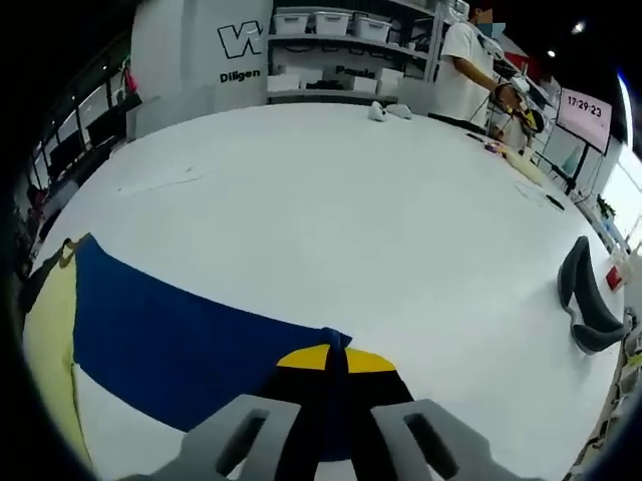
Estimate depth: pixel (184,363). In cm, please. about 10 cm
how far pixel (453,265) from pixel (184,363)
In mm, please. about 250 mm
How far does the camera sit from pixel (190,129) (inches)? about 19 in
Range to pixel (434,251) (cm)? about 20 cm
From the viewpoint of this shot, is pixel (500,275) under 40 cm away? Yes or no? yes
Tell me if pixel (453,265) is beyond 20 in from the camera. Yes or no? no
